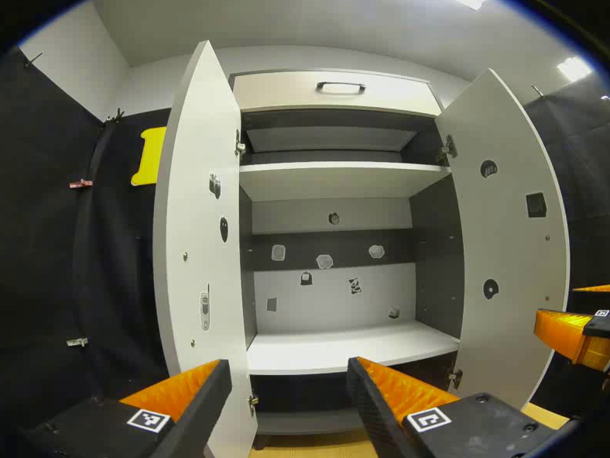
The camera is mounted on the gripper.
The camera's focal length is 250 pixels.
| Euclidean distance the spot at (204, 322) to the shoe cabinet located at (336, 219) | 57.2 centimetres |
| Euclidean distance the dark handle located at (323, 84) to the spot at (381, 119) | 18.0 centimetres |
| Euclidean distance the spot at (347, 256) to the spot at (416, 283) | 24.9 centimetres |
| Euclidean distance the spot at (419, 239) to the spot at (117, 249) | 109.7 centimetres |
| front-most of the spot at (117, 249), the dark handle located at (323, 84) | The dark handle located at (323, 84) |
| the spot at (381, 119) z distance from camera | 56.8 centimetres |
